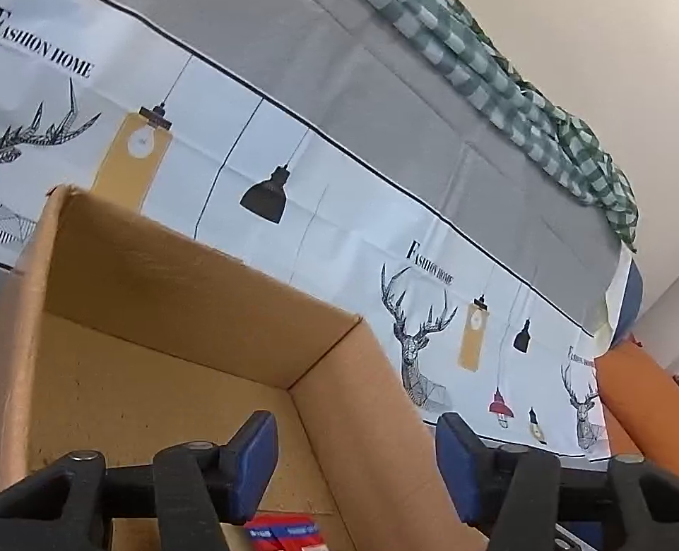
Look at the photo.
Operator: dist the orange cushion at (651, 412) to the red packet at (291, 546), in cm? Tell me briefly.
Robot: They're about 120.0 cm apart.
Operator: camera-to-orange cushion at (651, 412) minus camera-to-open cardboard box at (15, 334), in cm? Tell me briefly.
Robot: 97.0 cm farther.
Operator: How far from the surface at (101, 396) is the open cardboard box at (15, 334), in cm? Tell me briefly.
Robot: Close to 14.4 cm.
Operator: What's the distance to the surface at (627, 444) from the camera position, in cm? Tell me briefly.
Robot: The camera is 108.8 cm from the surface at (627, 444).
